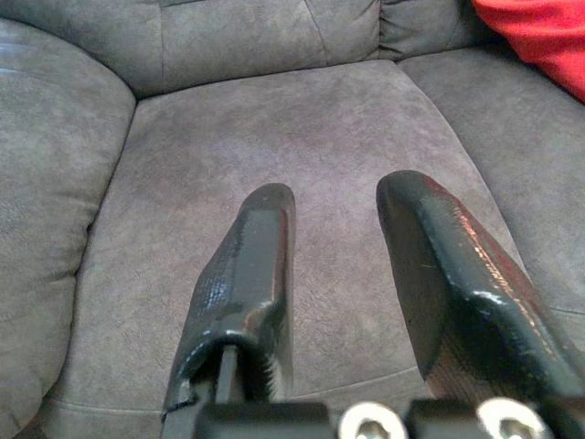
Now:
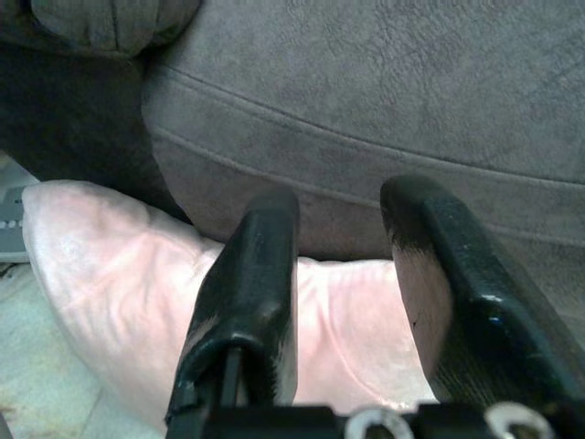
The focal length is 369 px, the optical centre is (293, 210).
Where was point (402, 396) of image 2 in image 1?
out of view
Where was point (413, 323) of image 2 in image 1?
on the gripper
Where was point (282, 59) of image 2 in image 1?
[132, 379]
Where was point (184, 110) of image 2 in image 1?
[74, 426]
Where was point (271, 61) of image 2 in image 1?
[125, 382]
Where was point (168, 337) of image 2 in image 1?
out of view
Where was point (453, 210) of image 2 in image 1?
on the gripper
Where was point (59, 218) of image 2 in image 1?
out of view
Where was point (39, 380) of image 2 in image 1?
out of view
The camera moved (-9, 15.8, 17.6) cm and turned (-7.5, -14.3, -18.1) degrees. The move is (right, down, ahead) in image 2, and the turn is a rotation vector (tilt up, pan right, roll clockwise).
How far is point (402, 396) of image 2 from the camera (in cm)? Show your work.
In image 1: out of view, so can't triangulate
Depth by eye: about 25.6 cm
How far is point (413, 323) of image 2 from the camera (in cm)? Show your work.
In image 1: it moves with the camera, so can't triangulate
Depth by eye: about 8.5 cm
